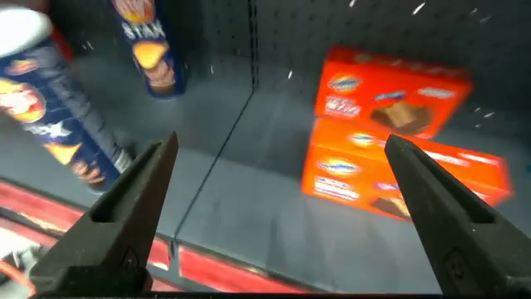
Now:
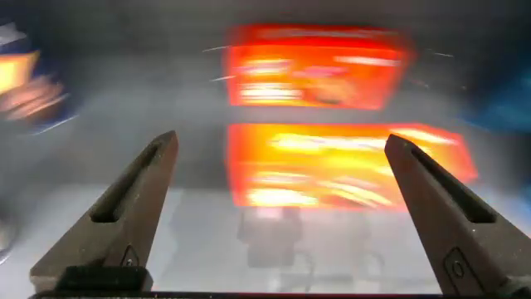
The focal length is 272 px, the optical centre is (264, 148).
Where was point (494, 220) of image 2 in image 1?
on the gripper
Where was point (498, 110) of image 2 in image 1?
out of view
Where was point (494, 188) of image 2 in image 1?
out of view
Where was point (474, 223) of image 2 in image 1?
on the gripper
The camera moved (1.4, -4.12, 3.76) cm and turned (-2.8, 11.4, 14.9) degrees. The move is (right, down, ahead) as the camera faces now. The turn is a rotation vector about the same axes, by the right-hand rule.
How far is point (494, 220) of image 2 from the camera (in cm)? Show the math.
Match in image 1: it moves with the camera, so can't triangulate
Estimated depth ≈ 7.6 cm
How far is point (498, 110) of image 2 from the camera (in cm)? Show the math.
Match in image 1: out of view, so can't triangulate
Estimated depth ≈ 35.7 cm
